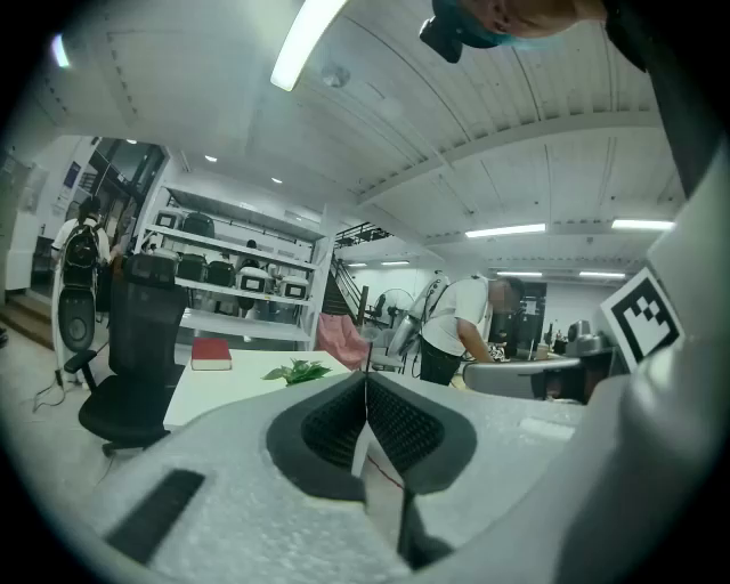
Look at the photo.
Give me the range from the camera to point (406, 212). around 3.15 m
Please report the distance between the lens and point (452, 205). around 2.56 m
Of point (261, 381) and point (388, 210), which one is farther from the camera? point (388, 210)
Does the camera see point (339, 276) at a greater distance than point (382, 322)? yes
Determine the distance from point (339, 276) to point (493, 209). around 5.86 m
